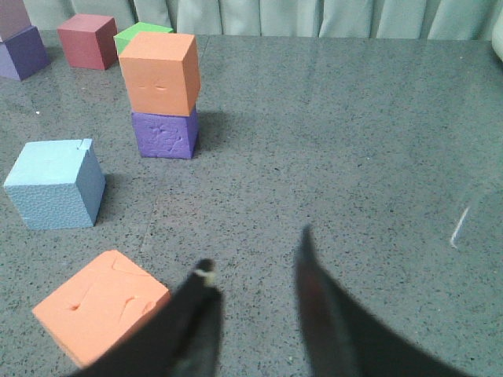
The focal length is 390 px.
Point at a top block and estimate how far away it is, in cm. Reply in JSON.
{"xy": [159, 67], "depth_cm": 36.6}
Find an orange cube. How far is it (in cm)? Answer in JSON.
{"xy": [112, 296], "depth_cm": 25.1}
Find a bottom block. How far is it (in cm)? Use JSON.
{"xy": [168, 137], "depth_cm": 42.3}
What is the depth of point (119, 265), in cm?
26.9
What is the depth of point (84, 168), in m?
0.355
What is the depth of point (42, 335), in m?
0.294
